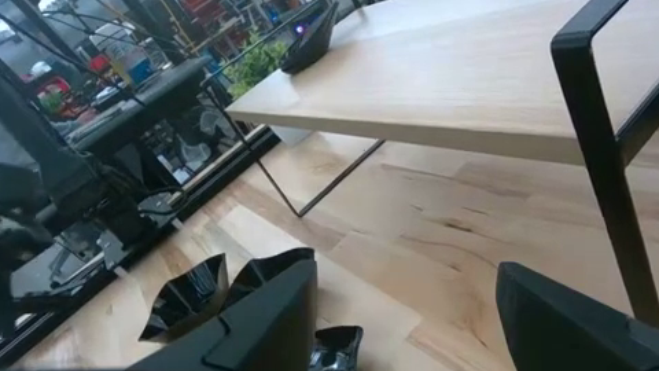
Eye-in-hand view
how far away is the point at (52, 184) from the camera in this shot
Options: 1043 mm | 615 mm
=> 615 mm
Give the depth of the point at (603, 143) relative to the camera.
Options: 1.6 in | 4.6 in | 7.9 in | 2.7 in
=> 4.6 in
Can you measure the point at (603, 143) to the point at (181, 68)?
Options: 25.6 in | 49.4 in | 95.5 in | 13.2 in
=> 49.4 in
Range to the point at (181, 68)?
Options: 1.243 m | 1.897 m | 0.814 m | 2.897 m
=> 1.243 m
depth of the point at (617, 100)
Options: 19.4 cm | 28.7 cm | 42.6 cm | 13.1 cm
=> 13.1 cm
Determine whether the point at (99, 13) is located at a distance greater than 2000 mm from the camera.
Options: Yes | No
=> No
